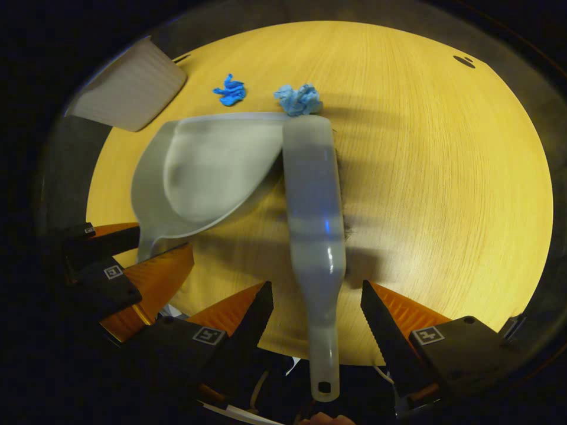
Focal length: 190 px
[INFO] distance from camera to the spot at column 237, row 185: 185mm
[INFO] direct distance the spot at column 237, row 185–the spot at column 400, row 189: 154mm
[INFO] the spot at column 279, row 200 to the spot at column 368, row 189 dist: 79mm
